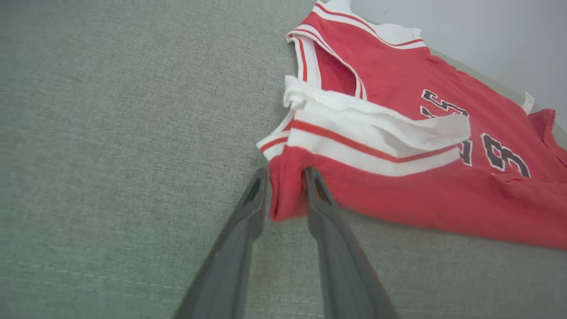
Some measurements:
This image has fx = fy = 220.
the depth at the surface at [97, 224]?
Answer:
4.0in.
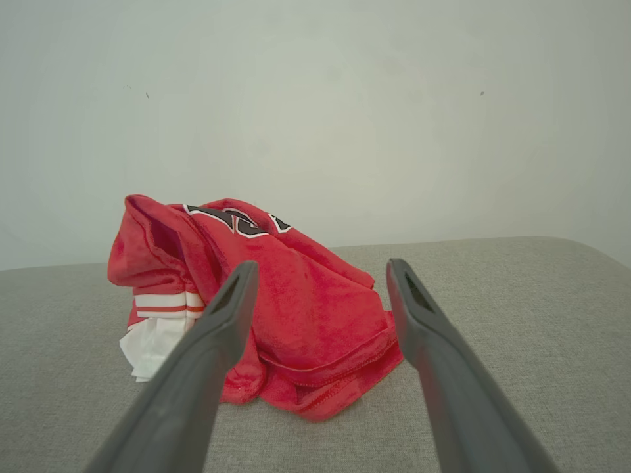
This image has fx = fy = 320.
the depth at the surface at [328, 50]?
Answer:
21.2in.
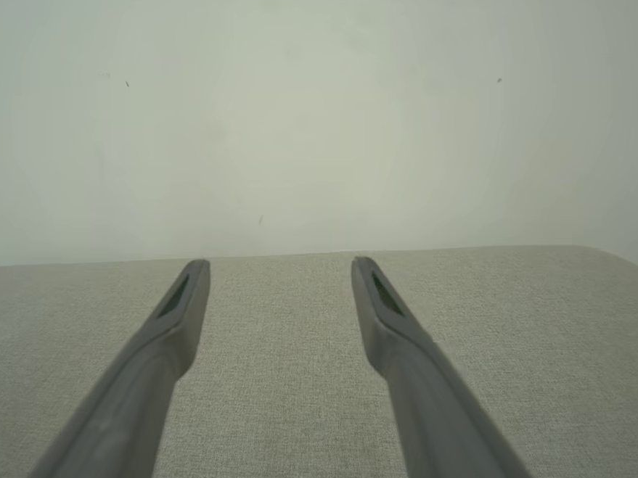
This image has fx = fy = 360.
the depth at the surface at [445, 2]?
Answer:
20.4in.
